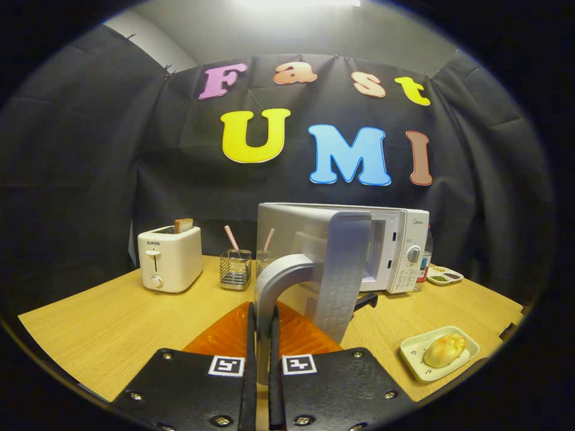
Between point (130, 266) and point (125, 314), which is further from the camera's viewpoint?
point (130, 266)

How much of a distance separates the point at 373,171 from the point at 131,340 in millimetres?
941

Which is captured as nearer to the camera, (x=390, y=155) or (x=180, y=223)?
(x=180, y=223)

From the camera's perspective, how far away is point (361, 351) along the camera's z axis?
6.5 cm

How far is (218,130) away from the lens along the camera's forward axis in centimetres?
79.2

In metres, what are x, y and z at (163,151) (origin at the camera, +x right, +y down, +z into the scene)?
(-0.573, -0.361, 0.777)

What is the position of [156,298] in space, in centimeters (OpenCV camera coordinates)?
(-30.8, 22.7, 36.5)

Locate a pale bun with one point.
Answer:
[444,350]

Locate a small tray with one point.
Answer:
(444, 276)

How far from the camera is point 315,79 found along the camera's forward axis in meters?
0.789

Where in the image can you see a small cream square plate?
(416, 363)

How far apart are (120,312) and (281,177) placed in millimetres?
736

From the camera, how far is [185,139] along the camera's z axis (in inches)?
31.11

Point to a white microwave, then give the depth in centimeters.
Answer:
[404, 247], 40.1 centimeters

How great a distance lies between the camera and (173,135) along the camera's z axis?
0.786 m

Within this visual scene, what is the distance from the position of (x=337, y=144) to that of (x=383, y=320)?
2.370 ft

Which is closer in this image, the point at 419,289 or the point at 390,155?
the point at 419,289

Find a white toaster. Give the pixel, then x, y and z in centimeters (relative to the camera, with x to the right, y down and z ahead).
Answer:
[169, 258], at (-27.2, 11.4, 40.0)

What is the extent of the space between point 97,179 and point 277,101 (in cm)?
88.9

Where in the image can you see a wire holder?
[236, 269]

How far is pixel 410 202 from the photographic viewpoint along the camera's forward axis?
0.754 m

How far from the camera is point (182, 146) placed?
2.579ft

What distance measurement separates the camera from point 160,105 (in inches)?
30.73
